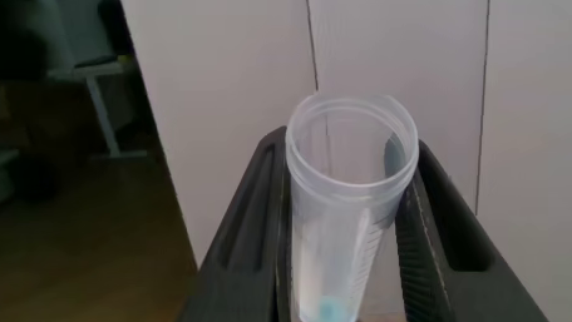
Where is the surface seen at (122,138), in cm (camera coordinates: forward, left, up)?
(358.3, 142.5, 19.8)

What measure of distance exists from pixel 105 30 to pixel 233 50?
3.02 meters

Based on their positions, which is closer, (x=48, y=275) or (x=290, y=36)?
(x=290, y=36)

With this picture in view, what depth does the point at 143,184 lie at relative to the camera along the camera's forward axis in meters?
2.80

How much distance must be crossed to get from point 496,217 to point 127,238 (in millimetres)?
1862

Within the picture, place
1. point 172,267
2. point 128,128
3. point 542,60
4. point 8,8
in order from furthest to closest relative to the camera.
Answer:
1. point 128,128
2. point 8,8
3. point 172,267
4. point 542,60

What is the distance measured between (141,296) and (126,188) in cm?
117.0

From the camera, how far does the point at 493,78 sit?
2.937ft

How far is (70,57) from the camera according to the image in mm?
3369

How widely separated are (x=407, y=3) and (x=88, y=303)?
174.6cm

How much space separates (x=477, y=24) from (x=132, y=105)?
3.27m

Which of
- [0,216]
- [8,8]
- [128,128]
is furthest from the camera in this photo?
[128,128]

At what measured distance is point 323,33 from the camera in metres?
0.90

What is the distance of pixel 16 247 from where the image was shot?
2.32 m

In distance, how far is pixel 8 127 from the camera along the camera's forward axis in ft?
9.57

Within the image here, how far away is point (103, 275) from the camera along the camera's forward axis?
6.437 feet

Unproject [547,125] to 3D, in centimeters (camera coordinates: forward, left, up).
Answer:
(83.5, -55.5, 7.5)

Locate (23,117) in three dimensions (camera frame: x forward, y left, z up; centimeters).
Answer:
(294.8, 188.0, 31.5)

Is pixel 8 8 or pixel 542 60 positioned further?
pixel 8 8

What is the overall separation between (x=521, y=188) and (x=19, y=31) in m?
3.55

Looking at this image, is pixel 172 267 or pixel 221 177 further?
pixel 172 267

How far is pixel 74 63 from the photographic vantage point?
11.103 feet

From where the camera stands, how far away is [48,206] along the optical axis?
2.73m
